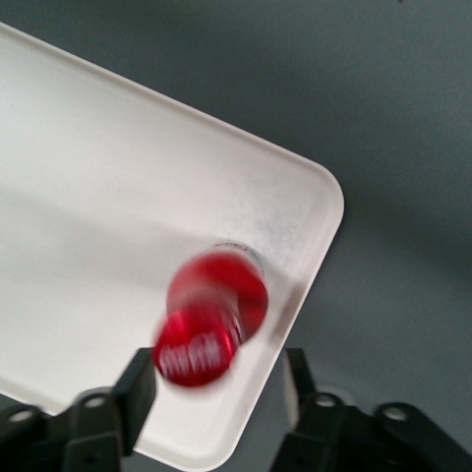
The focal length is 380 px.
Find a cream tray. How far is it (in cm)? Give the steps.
Position in the image: (67, 196)
Opposite edges: (3, 394), (141, 86)
Apparent size = √((141 − 3)² + (394 − 86)²) = 338 px
True size ≈ 27.4 cm
Distance = focal length × true size ÷ apparent size = 380 × 27.4 ÷ 338 = 30.8 cm
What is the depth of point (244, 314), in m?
0.191
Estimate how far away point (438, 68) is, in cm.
28.8
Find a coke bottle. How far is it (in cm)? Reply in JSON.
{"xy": [213, 305], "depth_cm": 14.1}
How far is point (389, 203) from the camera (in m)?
0.298
